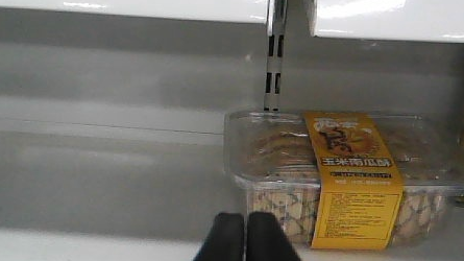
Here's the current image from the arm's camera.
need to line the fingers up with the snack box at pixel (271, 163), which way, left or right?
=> Should be right.
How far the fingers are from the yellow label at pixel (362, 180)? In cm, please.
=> It's 35.0 cm.
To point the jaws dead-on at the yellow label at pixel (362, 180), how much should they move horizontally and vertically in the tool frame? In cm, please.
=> Move the gripper 10.6 cm right and 14.2 cm down.
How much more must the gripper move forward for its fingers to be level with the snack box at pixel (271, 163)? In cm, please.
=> Approx. 33.9 cm.
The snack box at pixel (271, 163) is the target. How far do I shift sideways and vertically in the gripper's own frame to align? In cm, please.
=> In the gripper's frame, pointing the fingers straight at the snack box at pixel (271, 163) calls for a shift of 2.8 cm right and 14.3 cm down.
